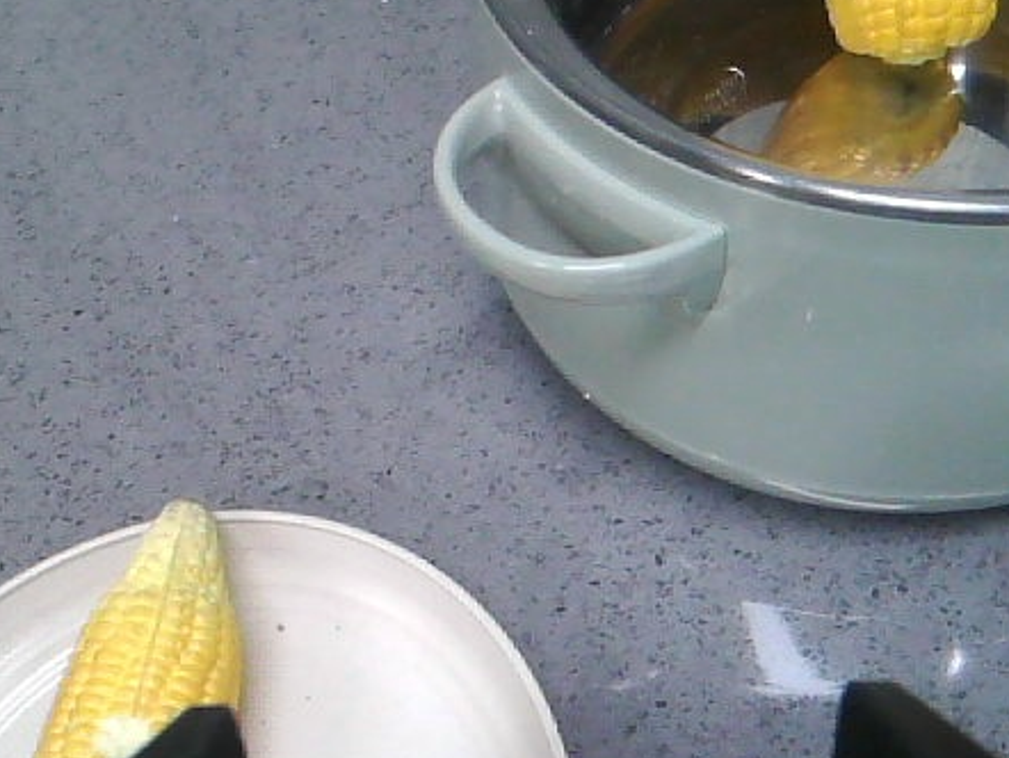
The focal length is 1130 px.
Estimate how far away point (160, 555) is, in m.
0.295
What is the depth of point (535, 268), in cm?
24.0
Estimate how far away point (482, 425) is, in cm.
35.3
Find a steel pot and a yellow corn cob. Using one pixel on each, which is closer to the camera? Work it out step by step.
Steel pot: at (971, 343), depth ≈ 24.9 cm
Yellow corn cob: at (900, 23), depth ≈ 33.4 cm
Depths: 24.9 < 33.4
Answer: steel pot
